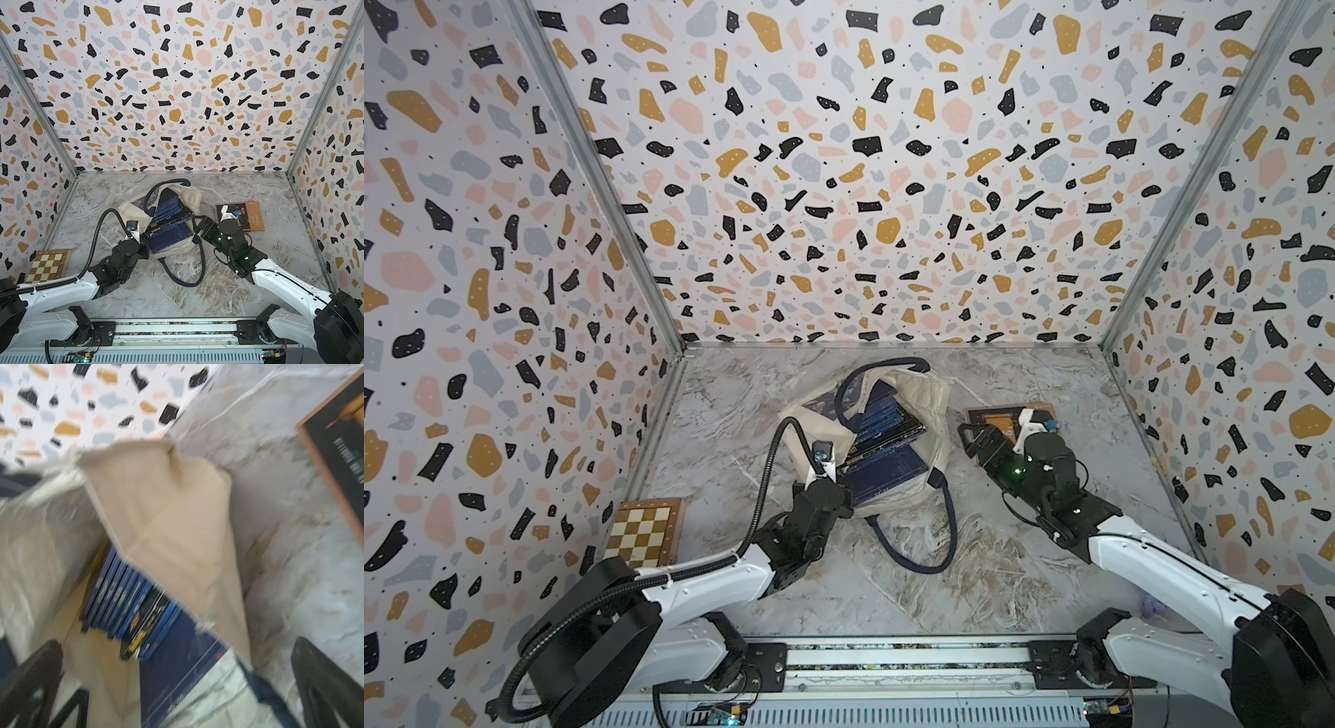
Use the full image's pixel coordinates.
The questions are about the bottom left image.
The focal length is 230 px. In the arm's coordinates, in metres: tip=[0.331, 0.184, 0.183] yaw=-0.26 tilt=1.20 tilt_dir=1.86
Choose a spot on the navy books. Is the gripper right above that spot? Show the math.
Navy books: pixel (115, 596)
Spot straight below the gripper: (350, 648)
Offset right in the picture ≈ -0.236 m
Offset up in the picture ≈ 0.054 m
Picture right, in the arm's axes = (cos(yaw), sin(yaw)) = (cos(-0.26), sin(-0.26)) = (0.966, -0.257)
Picture up, in the arm's axes = (-sin(yaw), cos(yaw)) = (0.257, 0.966)
Move = offset right · picture right + offset up · picture up = -0.236 · (0.966, -0.257) + 0.054 · (0.257, 0.966) = (-0.214, 0.113) m
Goal = tip + move = (0.331, 0.184) + (-0.214, 0.113) = (0.117, 0.297) m
Distance to move = √((-0.214)² + 0.113²) = 0.242 m
Lined up (within 0.02 m)? 0.242 ≥ 0.02, so no
